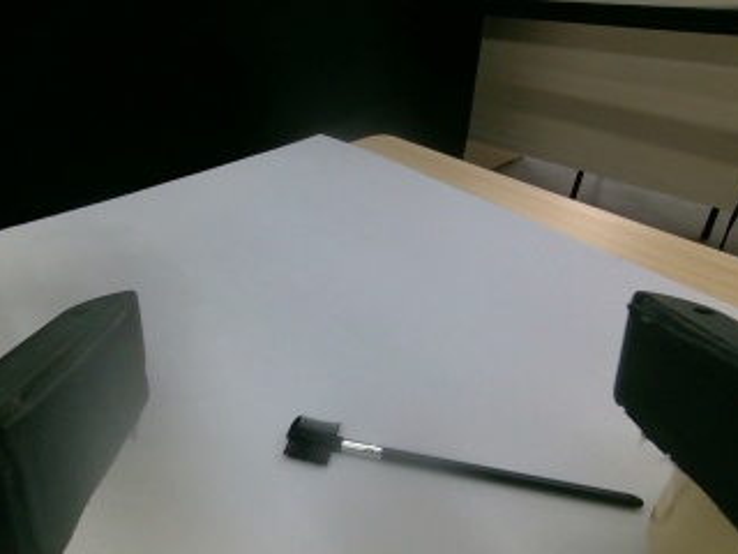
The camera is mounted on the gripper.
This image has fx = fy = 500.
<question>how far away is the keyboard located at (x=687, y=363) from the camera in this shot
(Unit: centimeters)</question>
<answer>not visible</answer>
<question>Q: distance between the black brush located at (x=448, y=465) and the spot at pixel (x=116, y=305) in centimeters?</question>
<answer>19.6 centimeters</answer>
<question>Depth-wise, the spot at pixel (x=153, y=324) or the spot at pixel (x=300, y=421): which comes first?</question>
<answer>the spot at pixel (x=300, y=421)</answer>
